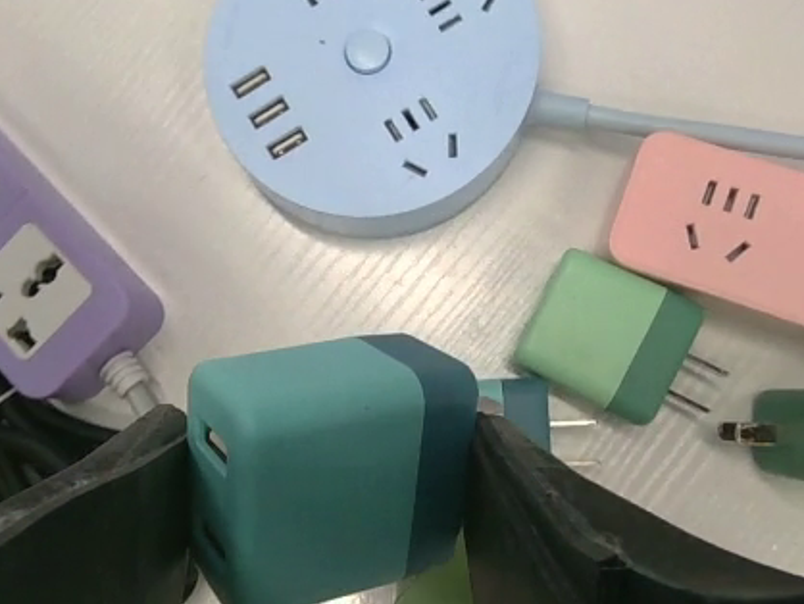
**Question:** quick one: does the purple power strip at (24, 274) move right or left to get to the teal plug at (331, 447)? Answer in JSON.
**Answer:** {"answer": "right"}

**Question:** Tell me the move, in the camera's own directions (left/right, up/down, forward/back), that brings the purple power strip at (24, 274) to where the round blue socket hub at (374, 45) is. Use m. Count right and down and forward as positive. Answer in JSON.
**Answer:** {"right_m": 0.113, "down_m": -0.071, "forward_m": -0.009}

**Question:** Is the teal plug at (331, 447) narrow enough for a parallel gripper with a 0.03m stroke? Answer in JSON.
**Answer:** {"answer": false}

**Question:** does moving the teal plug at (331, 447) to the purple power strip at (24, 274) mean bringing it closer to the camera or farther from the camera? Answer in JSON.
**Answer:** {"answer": "farther"}

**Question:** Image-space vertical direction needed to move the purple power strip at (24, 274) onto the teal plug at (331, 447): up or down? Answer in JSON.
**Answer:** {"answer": "down"}

